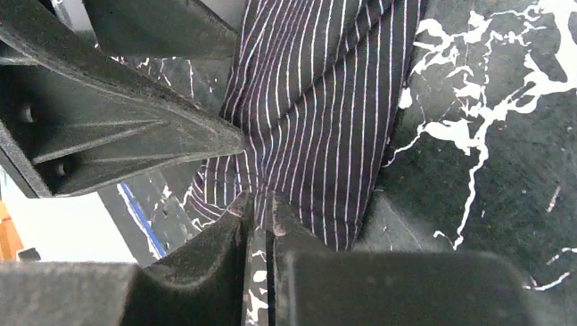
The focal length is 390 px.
[INFO] point (225, 279) vs point (337, 248) nearer: point (225, 279)
[INFO] Euclidean point (547, 271)–point (439, 100) (centimeters): 7
[INFO] distance camera to point (509, 158) (centimeters): 14
[INFO] point (439, 100) depth value (centimeters): 15
[INFO] point (547, 271) depth (from camera) (centimeters): 14
[INFO] point (35, 280) distance to camera (centimeters): 3
[INFO] camera depth of point (167, 95) (centimeters): 14
